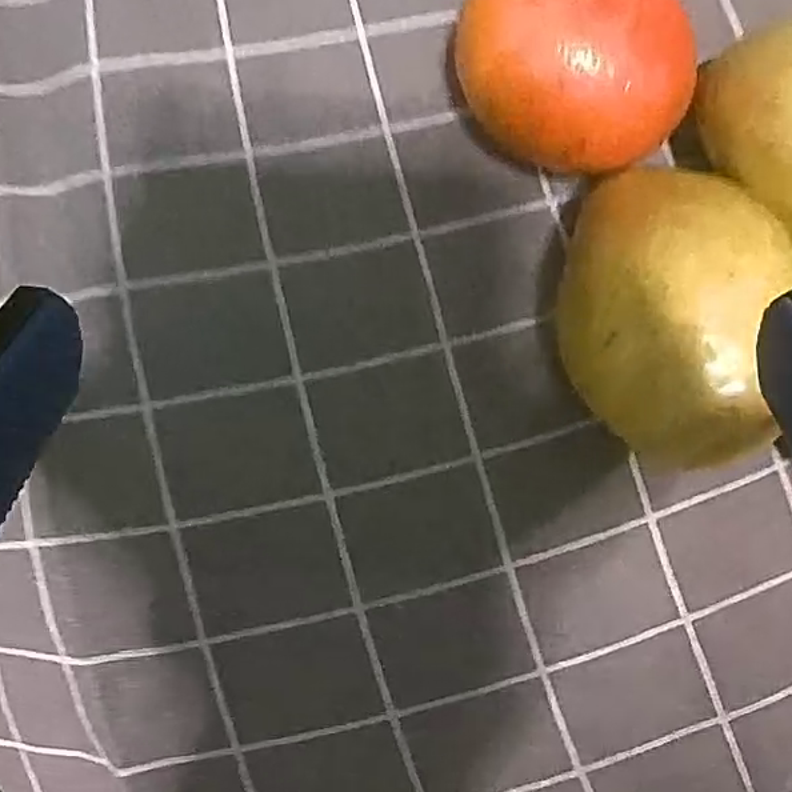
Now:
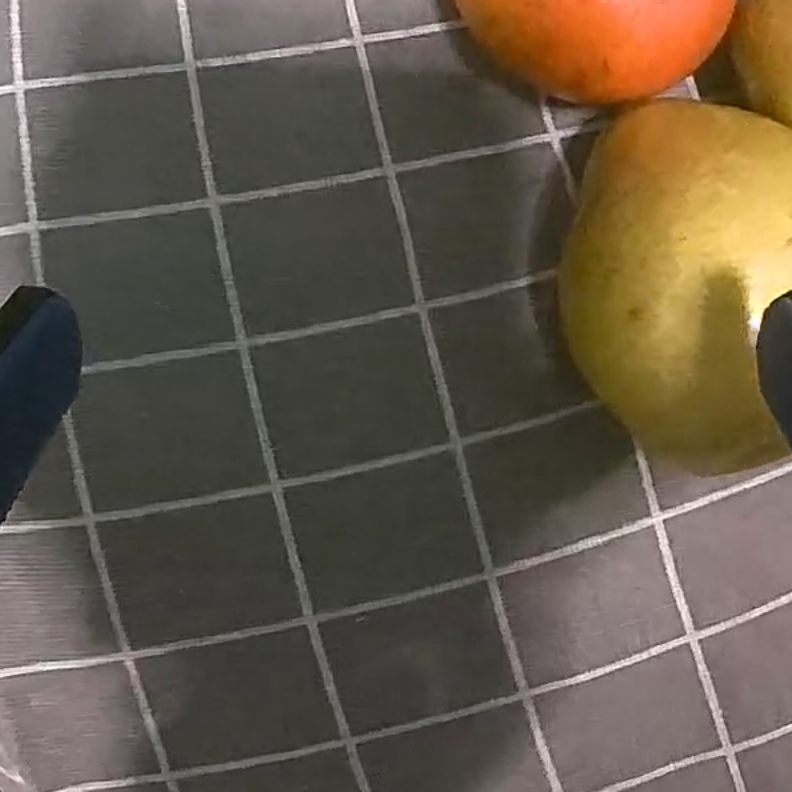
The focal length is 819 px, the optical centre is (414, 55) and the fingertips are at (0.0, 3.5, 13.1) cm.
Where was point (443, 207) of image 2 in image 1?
[460, 262]
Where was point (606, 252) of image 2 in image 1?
[588, 291]
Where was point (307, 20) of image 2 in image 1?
[343, 112]
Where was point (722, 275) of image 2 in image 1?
[678, 303]
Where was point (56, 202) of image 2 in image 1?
[140, 266]
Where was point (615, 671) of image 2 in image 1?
[620, 650]
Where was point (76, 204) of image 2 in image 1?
[157, 268]
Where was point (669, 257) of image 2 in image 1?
[635, 291]
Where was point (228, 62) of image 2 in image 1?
[279, 149]
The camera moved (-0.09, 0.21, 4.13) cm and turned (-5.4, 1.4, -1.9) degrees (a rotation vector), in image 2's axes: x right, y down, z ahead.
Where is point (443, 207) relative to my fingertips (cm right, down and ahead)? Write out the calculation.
Match in image 1: (460, 262)
Lens distortion: too large to triangulate
Depth by eye ~ 18.5 cm
Right of the camera = (x - centre x) * depth / focal length = (443 - 414) * 18.5 / 819 = 0.7 cm
Down from the camera = (y - centre y) * depth / focal length = (207 - 55) * 18.5 / 819 = 3.4 cm
From the fingertips = (right, down, depth) - fingertips = (0.7, 3.4, 18.5) - (0.0, 3.5, 13.1) = (0.7, -0.1, 5.4) cm
Would the fingertips close on that exact spot? no
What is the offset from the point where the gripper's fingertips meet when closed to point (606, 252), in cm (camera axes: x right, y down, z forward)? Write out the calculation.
Match in image 1: (588, 291)
Lens distortion: small
Corrected for the turn = (588, 291) rotated by (5.4, -1.4, 1.9) degrees = (557, 214)
Parallax in x = 557 - 606 = -49 px
Pixels from centre = 557 - 414 = 143 px
Depth = (focal length * move right - pixels from centre * move ahead) / parallax = (819 * (-0.09) - 143 * 4.13) / (-49) = (-73.71 - 590.59) / (-49) = -664.3 / (-49) = 13.6 cm
Right of the camera ~ 3.3 cm
Down from the camera ~ 3.4 cm
From the fingertips = (right, down, depth) - fingertips = (3.3, 3.4, 13.6) - (0.0, 3.5, 13.1) = (3.3, -0.1, 0.5) cm
Would the fingertips close on that exact spot? maybe
